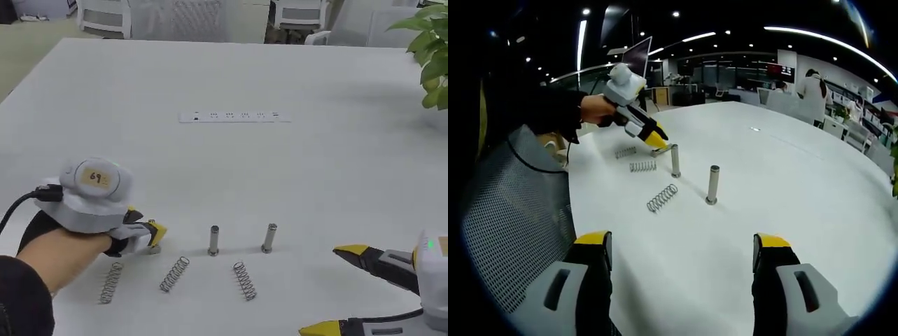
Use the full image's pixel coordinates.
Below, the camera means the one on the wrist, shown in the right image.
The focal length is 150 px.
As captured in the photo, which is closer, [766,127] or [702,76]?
[766,127]

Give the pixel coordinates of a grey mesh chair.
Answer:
(513, 231)

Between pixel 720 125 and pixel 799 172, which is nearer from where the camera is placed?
pixel 799 172

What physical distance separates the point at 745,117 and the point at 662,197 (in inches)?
23.70

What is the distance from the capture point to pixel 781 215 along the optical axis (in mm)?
174

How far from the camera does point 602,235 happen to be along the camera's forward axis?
0.307 feet

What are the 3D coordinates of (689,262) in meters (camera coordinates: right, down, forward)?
(0.011, 0.098, 0.137)

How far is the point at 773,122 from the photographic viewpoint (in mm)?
598

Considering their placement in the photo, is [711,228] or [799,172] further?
[799,172]

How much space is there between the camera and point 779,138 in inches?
16.48

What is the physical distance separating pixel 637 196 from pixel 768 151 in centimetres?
33.5

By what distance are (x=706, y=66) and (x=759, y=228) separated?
585.7 cm

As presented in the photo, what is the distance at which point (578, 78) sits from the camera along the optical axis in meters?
3.795

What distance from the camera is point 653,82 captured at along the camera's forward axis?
498.1 cm

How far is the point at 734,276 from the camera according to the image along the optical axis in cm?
11.7

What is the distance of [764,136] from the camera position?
1.412 ft

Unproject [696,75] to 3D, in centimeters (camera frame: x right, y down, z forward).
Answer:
(65.2, -361.3, 476.5)

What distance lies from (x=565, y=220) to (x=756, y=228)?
0.298 m
